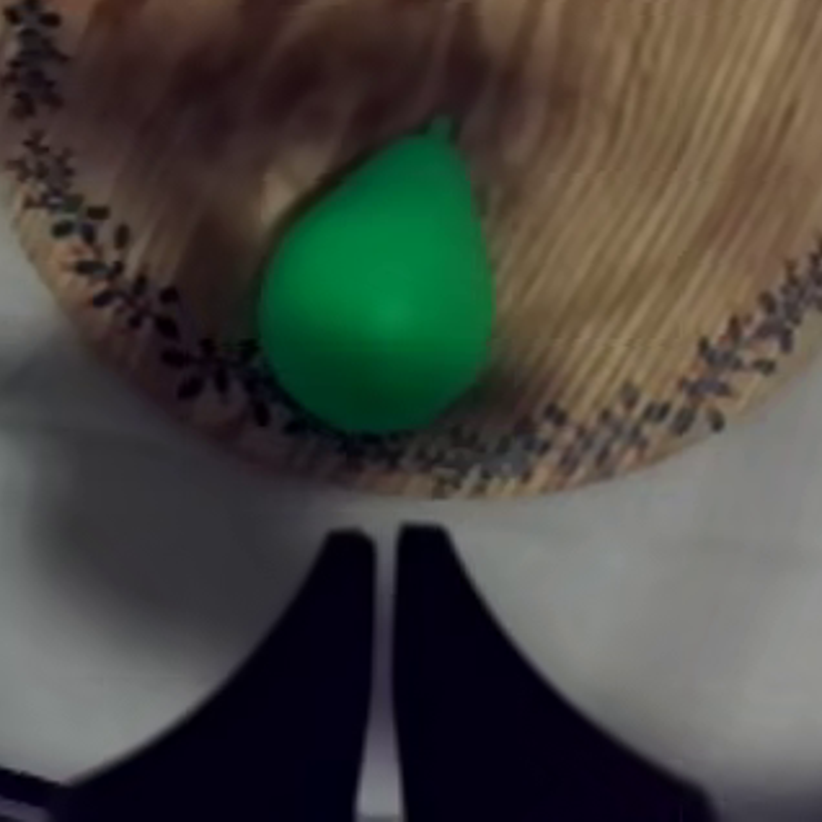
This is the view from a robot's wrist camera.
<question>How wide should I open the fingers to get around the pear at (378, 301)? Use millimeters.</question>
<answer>My estimate is 62 mm.</answer>
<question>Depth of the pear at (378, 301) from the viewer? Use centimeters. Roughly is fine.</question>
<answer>Close to 24 cm.</answer>
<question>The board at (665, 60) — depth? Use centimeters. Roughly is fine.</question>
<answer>It's 29 cm away.</answer>
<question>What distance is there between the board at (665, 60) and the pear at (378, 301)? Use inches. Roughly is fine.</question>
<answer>About 5 in, straight-line.</answer>
